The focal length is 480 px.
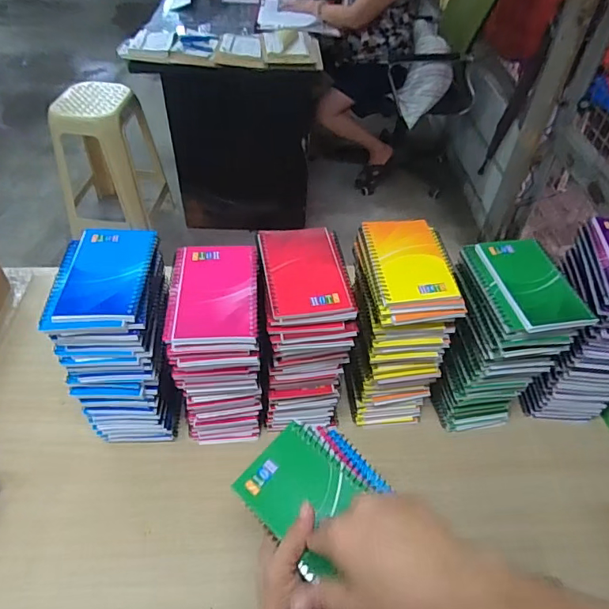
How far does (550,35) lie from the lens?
193.3 centimetres

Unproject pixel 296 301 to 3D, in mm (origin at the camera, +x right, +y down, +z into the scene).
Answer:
(-9, -3, 492)

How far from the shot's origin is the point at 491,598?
0.26 m

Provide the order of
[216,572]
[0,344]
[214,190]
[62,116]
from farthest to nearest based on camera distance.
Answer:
1. [214,190]
2. [62,116]
3. [0,344]
4. [216,572]

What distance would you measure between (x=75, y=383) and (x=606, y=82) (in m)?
1.95

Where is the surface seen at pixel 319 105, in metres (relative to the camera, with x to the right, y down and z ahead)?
(0.073, -0.995, 2.381)

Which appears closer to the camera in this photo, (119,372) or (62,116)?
(119,372)

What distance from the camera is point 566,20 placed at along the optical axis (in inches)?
71.87

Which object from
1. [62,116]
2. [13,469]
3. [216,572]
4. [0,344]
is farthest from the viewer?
[62,116]

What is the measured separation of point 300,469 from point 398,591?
15.6 cm

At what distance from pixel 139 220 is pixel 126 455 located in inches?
71.51

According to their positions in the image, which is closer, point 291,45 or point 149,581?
point 149,581

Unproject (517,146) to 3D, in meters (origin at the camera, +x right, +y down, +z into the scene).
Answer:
(1.004, -0.743, 2.241)

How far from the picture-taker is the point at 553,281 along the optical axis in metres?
0.54

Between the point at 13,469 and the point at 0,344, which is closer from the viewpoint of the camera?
the point at 13,469

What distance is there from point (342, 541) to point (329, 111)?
2.42 metres

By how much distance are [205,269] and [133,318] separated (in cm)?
9.4

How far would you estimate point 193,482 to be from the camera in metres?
0.62

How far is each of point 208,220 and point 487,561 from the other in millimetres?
2401

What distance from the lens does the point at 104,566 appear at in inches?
21.55

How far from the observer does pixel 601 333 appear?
0.55 metres

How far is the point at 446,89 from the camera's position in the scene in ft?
8.19

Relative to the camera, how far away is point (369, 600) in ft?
0.91
